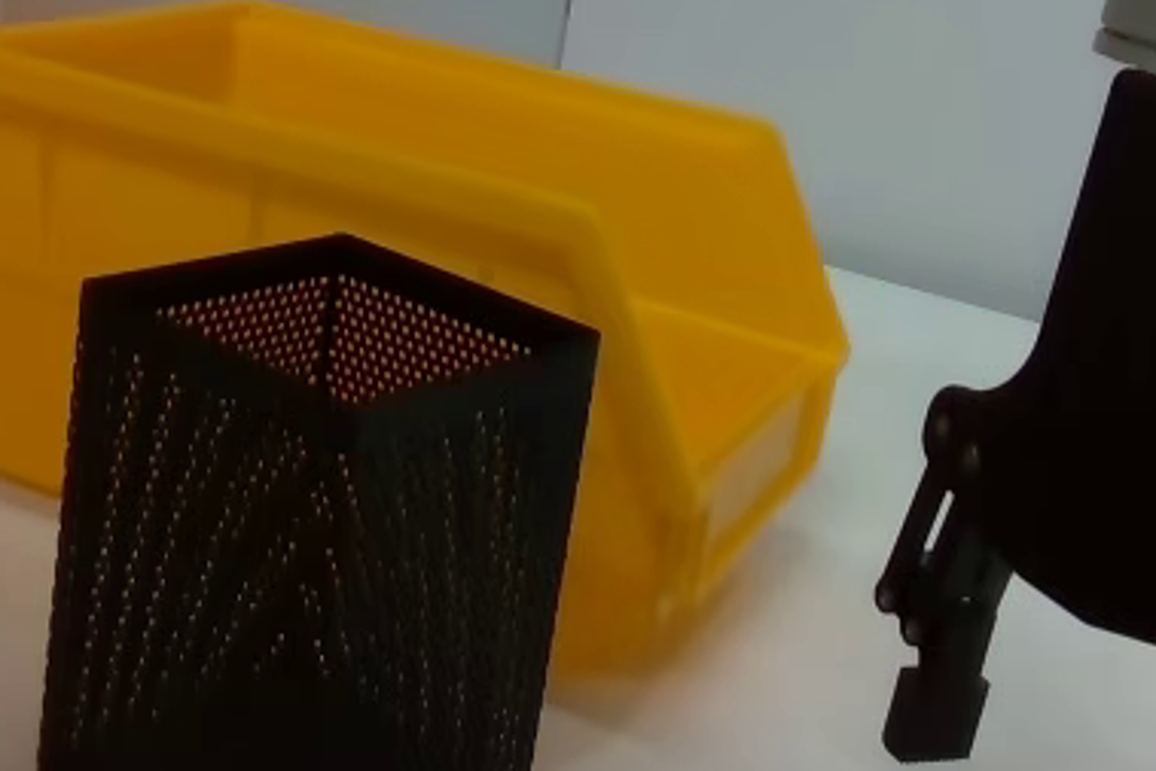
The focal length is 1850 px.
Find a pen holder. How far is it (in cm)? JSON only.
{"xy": [330, 431], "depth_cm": 30.7}
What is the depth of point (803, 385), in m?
0.506
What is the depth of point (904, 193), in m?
0.856
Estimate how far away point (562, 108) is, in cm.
54.3
